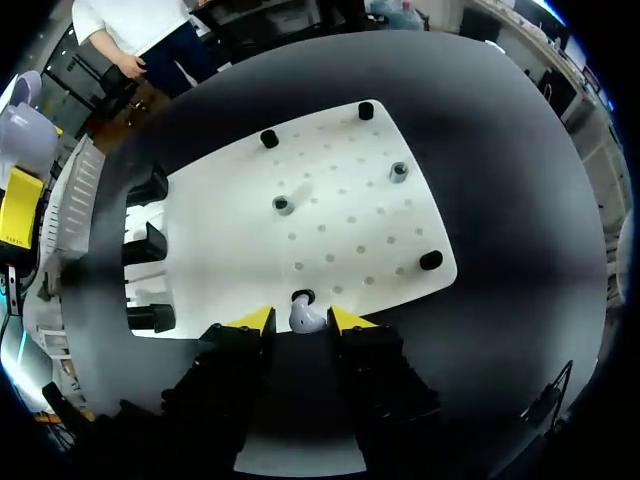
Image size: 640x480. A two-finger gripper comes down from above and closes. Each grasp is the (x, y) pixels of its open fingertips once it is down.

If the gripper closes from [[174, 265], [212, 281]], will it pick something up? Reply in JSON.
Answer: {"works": false, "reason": "misses"}

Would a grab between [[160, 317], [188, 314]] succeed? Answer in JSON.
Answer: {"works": true}

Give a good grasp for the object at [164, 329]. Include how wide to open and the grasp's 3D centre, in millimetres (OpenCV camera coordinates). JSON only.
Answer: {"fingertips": [[169, 279], [182, 352]], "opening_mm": 60, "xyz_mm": [-105, 65, 133]}

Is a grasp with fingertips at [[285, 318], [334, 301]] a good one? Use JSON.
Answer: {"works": true}

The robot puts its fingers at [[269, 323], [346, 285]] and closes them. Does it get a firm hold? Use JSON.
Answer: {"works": true}

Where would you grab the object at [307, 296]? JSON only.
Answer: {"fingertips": [[280, 318], [337, 296]]}

